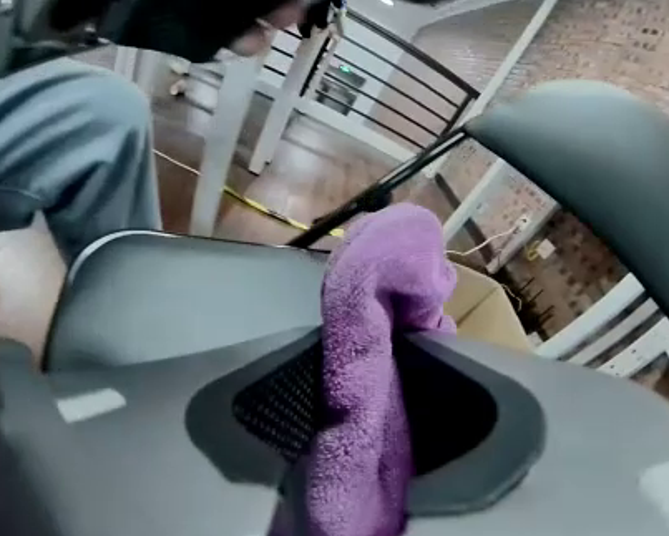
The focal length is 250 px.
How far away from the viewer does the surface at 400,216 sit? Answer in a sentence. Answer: Looking through the camera, the surface at 400,216 is about 9.5 cm away.
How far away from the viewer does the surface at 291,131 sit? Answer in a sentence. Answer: Looking through the camera, the surface at 291,131 is about 155.8 cm away.
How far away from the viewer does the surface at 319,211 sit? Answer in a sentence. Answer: Looking through the camera, the surface at 319,211 is about 110.8 cm away.
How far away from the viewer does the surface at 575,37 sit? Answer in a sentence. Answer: Looking through the camera, the surface at 575,37 is about 81.4 cm away.
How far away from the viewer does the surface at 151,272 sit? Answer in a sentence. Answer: Looking through the camera, the surface at 151,272 is about 20.2 cm away.
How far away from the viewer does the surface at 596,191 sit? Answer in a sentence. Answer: Looking through the camera, the surface at 596,191 is about 15.1 cm away.
